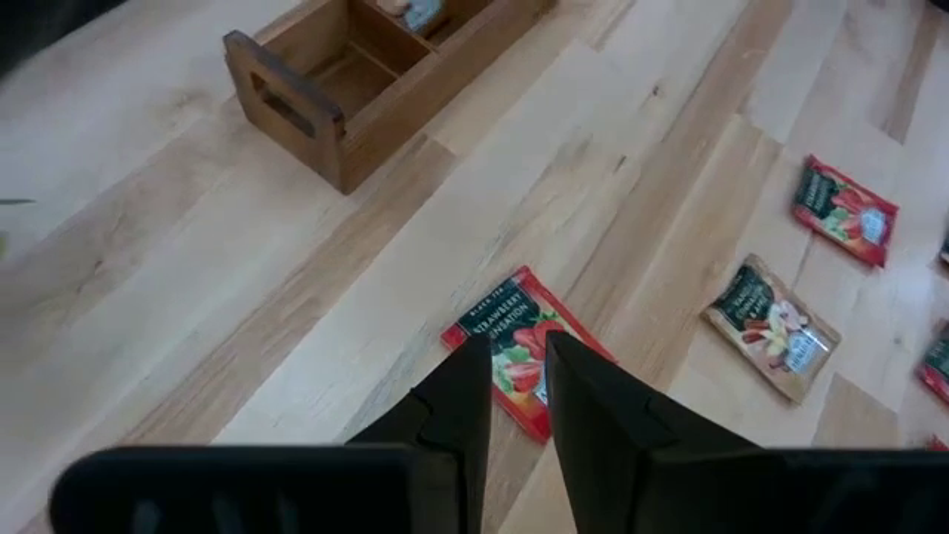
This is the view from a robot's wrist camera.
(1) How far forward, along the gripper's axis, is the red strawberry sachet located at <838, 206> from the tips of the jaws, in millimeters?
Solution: 240 mm
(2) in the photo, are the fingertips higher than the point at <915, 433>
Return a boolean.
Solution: true
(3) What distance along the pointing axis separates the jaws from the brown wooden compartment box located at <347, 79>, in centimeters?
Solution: 22.2 cm
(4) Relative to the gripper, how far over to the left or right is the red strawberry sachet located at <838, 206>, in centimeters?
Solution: right 24.7 cm
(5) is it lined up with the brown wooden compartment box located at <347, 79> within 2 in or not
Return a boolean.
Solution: false
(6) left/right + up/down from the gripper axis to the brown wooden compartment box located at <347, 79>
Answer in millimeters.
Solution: left 91 mm, then up 66 mm
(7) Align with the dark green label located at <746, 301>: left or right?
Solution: right
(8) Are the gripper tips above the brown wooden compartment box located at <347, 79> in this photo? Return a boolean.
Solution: false
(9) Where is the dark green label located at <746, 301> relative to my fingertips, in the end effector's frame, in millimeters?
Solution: right 156 mm, then down 63 mm, then forward 176 mm
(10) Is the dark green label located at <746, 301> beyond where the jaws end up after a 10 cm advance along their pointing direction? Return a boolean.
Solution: true
